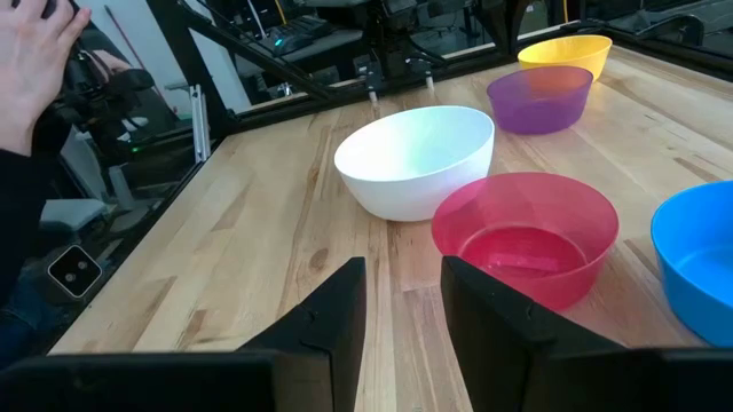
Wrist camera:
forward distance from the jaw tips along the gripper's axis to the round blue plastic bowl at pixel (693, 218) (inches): 5
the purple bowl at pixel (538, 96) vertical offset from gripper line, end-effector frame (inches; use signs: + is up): 1
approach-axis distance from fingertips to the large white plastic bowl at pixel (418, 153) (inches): 13
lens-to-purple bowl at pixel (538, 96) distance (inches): 17
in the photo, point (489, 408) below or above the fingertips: below
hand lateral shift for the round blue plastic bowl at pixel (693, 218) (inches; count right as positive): 8
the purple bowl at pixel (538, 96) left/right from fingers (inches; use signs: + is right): 7
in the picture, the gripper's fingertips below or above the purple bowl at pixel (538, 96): below
